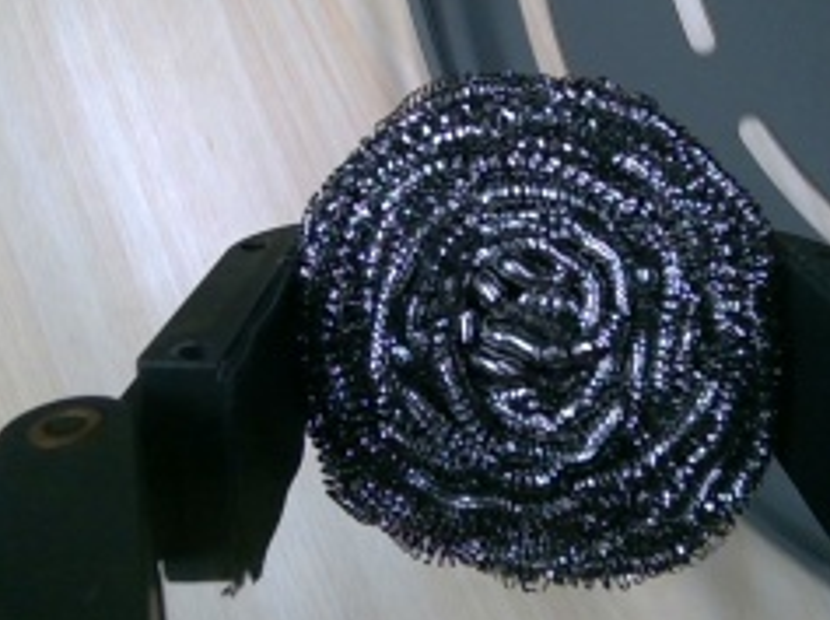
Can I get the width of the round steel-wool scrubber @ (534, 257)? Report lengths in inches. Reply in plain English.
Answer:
Side to side, the width of the round steel-wool scrubber @ (534, 257) is about 2.1in.
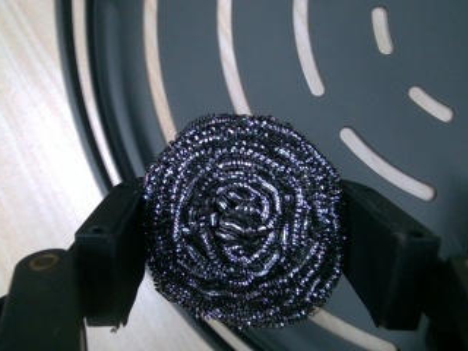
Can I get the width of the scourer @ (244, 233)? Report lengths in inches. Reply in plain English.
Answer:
Side to side, the width of the scourer @ (244, 233) is about 2.1in.
